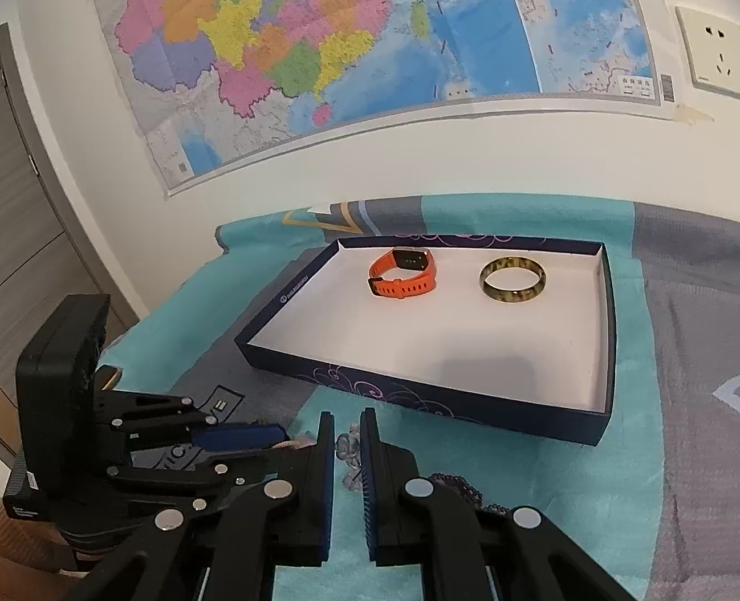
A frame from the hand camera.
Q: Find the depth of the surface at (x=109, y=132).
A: ~67.4 cm
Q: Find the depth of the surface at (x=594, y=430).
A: ~15.3 cm
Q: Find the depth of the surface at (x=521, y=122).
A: ~31.6 cm
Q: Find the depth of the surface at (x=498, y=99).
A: ~31.2 cm
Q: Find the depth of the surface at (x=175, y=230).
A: ~79.1 cm
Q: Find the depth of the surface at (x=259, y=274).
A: ~48.5 cm
